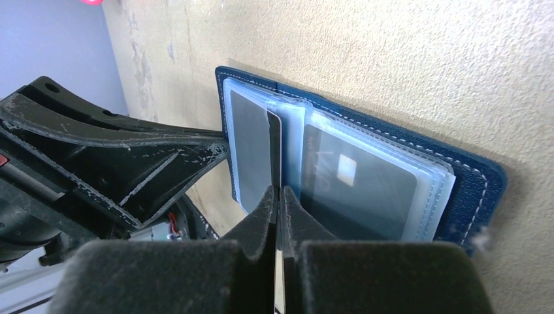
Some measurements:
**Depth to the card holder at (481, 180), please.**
Approx. 0.078 metres

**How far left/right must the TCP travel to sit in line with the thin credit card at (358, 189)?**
Right: 0.031 metres

